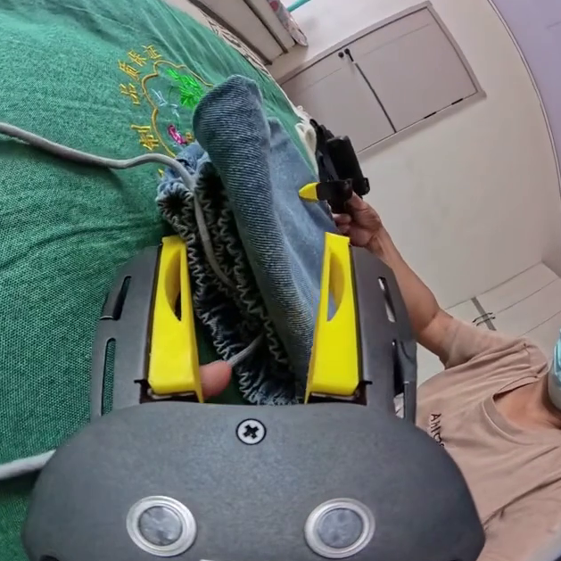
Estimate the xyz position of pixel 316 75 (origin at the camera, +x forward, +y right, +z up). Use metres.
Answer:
(2.592, 0.543, 2.674)

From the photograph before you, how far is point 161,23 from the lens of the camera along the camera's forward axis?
0.291 metres

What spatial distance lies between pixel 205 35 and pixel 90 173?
0.668m

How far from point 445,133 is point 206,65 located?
3.422 meters

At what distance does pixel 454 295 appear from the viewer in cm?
365.3

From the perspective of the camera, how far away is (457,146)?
2548 millimetres

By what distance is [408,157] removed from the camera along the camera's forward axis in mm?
2837

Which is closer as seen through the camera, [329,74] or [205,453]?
[205,453]

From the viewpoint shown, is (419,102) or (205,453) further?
(419,102)

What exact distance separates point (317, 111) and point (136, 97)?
3452 millimetres

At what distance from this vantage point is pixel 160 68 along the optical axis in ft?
0.910

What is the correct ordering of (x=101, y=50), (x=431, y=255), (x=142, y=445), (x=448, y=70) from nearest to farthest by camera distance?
(x=142, y=445) → (x=101, y=50) → (x=448, y=70) → (x=431, y=255)

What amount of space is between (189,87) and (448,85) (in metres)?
3.668

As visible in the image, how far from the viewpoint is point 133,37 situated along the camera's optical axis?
229 millimetres

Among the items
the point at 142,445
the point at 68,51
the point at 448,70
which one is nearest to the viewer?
the point at 142,445

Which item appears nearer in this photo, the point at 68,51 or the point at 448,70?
the point at 68,51

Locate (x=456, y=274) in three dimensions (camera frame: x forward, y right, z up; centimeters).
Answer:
(345.5, 277.7, 0.2)

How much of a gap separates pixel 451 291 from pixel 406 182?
1.966m

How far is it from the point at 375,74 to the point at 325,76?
686mm

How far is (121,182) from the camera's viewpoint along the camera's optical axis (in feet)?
0.561

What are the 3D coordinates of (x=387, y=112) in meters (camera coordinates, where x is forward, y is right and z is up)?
(2.668, 1.479, 2.133)

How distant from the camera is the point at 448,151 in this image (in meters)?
2.625

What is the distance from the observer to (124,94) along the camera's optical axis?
200mm
